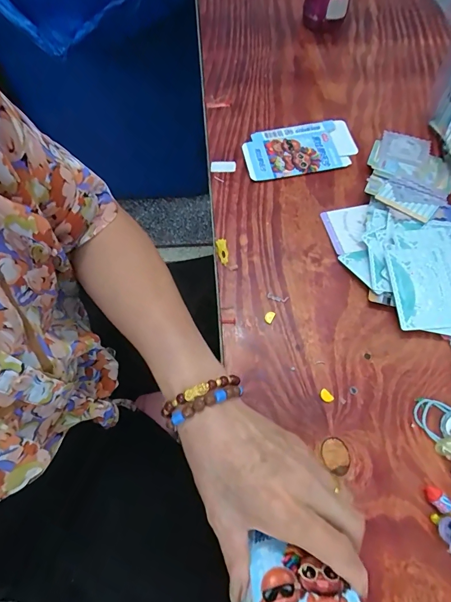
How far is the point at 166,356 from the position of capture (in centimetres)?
26.0

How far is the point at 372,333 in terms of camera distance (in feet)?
1.172

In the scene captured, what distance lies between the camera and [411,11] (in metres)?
0.562

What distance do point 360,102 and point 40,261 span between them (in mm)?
500

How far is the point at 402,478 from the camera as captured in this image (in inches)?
11.92

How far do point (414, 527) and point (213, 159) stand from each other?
17.53 inches

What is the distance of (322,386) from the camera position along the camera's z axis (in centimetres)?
33.6

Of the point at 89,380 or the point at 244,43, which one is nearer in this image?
the point at 89,380

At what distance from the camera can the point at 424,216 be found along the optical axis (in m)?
0.392

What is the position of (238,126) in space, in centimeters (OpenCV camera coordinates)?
(1.8, -24.9, 49.7)

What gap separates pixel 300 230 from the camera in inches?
16.15

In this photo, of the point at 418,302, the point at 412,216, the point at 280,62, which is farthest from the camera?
the point at 280,62

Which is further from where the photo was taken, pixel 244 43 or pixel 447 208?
pixel 244 43

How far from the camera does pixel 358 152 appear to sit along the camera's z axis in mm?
459

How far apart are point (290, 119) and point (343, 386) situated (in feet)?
1.205

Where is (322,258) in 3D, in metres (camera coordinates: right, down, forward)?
(0.110, -0.048, 0.396)

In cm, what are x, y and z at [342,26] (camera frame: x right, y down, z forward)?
(19.8, -46.2, 59.0)

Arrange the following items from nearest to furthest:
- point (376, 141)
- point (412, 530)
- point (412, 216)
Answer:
point (412, 530), point (412, 216), point (376, 141)

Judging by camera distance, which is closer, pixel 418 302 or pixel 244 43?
pixel 418 302

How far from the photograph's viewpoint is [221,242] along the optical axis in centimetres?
39.9

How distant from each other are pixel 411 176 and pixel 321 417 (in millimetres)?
314

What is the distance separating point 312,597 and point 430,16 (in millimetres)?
755

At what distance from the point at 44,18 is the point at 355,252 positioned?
2.365 ft
